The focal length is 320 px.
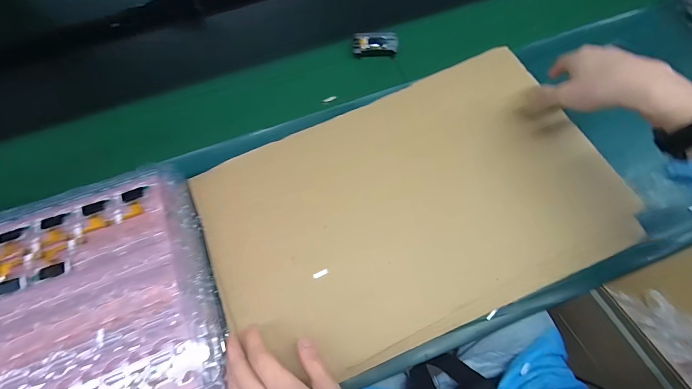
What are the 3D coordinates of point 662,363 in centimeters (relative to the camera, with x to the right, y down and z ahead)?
(46.9, 25.1, 48.1)

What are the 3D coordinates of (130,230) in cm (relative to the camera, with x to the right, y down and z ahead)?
(-24.8, 4.1, 37.3)

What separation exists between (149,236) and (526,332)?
23.35 inches

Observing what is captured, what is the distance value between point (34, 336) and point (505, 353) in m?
0.62

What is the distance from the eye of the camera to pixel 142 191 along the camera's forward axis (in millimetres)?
384

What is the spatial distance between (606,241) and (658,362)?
0.821 ft

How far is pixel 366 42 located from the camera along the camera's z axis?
0.52 m

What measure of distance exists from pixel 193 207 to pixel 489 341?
1.690ft

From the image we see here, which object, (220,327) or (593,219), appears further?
(593,219)

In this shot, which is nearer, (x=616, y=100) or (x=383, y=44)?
(x=616, y=100)

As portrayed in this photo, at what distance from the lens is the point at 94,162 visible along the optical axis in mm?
816

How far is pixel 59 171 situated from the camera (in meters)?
0.73

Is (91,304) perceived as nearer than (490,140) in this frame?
Yes

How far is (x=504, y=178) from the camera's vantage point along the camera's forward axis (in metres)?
0.46

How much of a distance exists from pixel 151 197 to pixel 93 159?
0.60 metres

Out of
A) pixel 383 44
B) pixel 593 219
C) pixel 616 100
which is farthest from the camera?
pixel 383 44

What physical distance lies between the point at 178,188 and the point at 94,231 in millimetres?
100

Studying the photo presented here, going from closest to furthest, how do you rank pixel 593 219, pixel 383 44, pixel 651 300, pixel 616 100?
pixel 616 100 → pixel 593 219 → pixel 383 44 → pixel 651 300

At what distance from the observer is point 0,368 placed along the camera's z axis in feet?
1.06

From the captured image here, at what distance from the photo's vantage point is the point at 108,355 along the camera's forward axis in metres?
0.32

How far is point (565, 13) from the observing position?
4.244 ft

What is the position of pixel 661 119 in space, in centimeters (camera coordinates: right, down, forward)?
(28.8, -6.9, 29.7)

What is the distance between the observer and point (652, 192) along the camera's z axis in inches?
16.81
